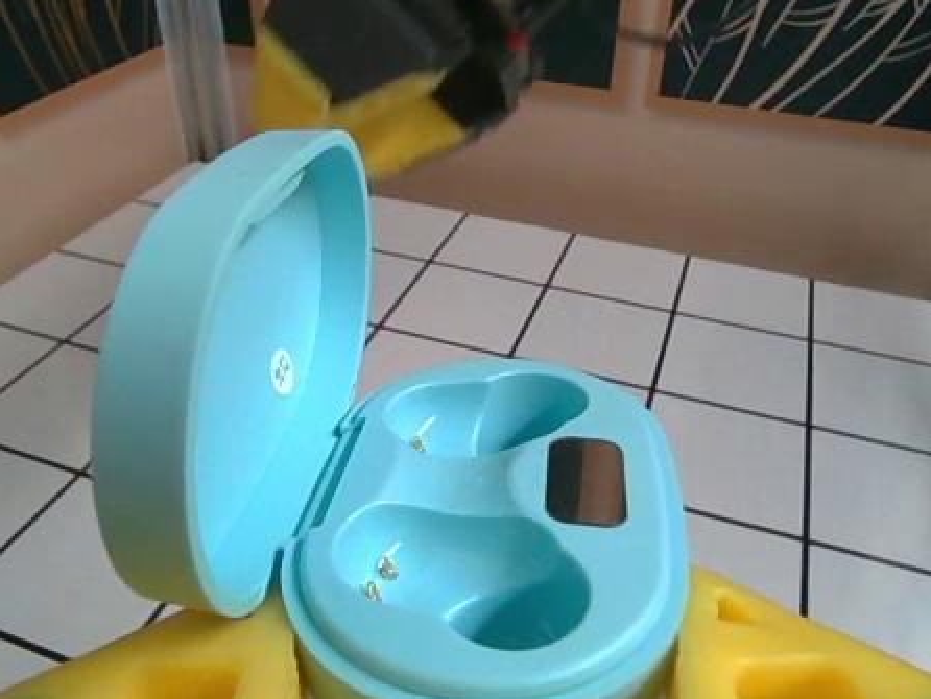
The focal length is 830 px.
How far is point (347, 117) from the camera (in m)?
0.263
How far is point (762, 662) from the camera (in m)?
0.070
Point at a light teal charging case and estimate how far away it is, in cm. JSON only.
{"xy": [468, 537], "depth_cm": 8.6}
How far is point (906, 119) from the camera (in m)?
0.652
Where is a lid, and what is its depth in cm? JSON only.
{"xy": [230, 353], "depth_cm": 8.8}
